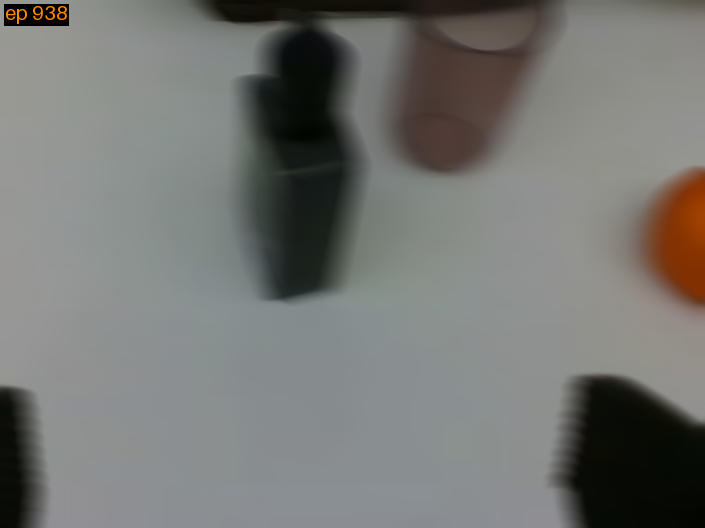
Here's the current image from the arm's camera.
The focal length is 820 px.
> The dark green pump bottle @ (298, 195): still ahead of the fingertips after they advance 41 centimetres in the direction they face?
No
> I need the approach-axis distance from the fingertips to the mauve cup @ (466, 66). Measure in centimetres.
28.2
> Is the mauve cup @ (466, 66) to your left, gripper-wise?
No
